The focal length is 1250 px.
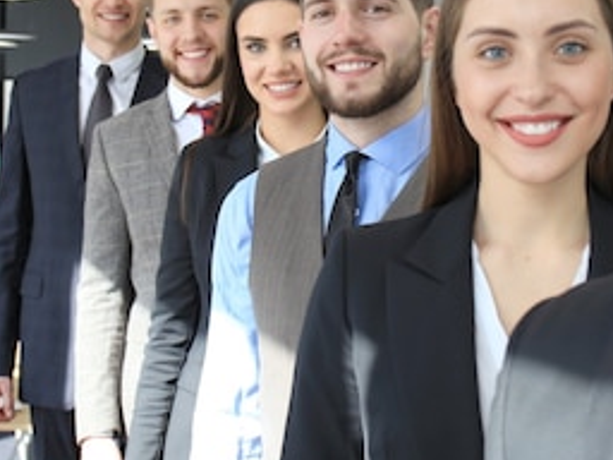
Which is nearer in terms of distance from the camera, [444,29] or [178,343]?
[444,29]

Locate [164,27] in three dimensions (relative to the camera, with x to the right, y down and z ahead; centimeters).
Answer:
(-35, -50, 312)

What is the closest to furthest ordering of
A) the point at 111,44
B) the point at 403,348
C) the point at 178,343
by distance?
the point at 403,348
the point at 178,343
the point at 111,44

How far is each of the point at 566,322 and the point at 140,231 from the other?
6.46 feet

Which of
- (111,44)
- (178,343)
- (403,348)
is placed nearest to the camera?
(403,348)

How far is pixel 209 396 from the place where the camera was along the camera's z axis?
207 cm

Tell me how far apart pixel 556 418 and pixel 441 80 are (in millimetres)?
623

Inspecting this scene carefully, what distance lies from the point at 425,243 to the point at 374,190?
44cm

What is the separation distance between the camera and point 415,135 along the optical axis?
1.99 m

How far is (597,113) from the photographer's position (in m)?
1.47

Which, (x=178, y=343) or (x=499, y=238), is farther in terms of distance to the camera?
(x=178, y=343)

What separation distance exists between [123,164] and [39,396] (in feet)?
2.82

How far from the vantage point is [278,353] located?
1.93 metres

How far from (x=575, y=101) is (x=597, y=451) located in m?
0.54

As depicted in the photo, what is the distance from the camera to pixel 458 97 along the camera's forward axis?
1497 mm

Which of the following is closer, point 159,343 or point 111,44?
point 159,343

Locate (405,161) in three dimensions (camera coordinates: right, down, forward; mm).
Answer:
(157, -108, 1967)

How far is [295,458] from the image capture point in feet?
5.05

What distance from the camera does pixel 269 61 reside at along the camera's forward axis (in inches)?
97.8

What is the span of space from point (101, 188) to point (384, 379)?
1733 millimetres

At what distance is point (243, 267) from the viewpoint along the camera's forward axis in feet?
6.81

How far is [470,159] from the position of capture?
5.26ft

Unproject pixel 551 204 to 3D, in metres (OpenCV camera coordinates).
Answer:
(0.30, -0.03, 1.50)
